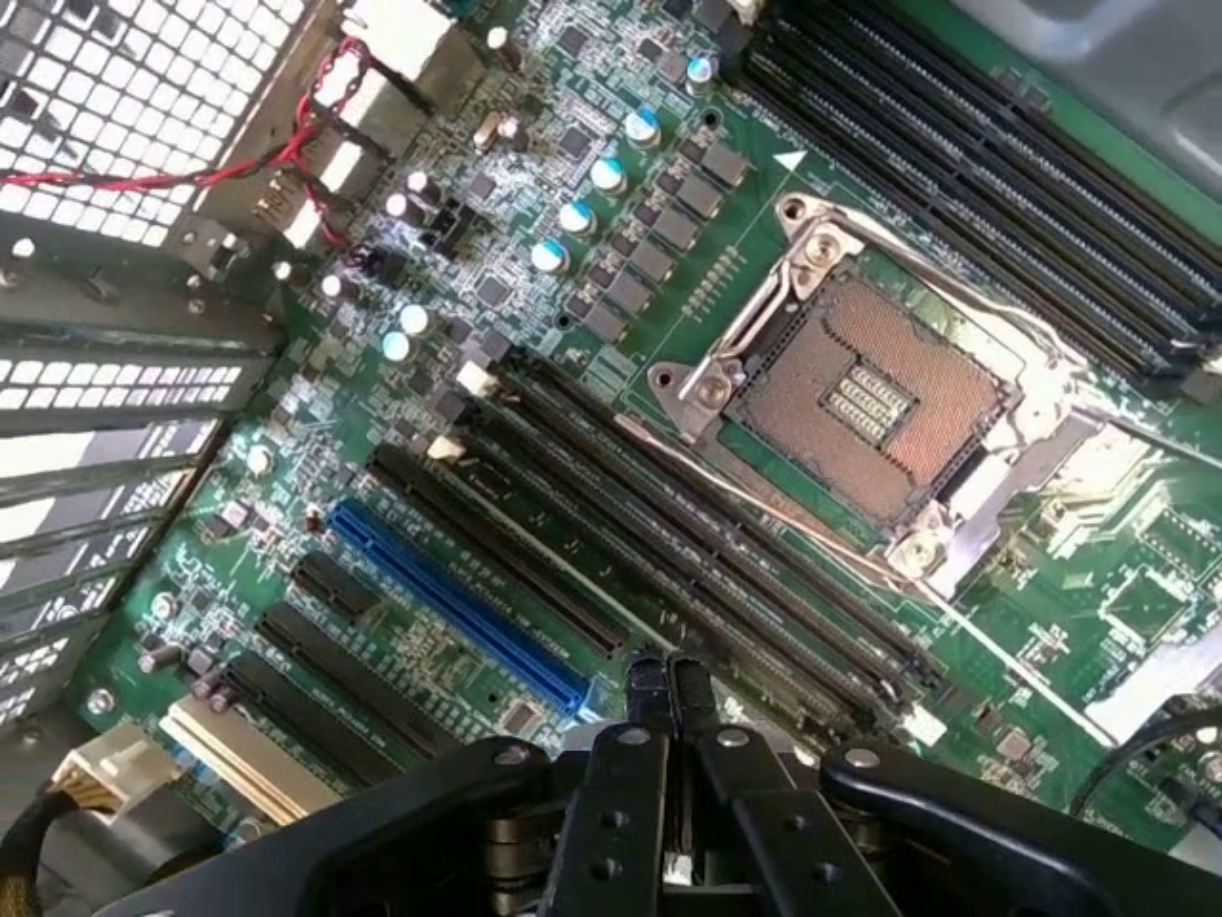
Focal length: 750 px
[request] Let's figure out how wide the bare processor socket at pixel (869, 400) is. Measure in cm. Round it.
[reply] 6 cm
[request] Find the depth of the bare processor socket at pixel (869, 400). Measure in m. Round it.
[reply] 0.20 m
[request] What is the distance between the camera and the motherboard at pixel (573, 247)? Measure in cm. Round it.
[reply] 21 cm
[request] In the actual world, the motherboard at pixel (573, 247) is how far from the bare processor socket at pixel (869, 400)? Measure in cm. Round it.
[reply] 9 cm
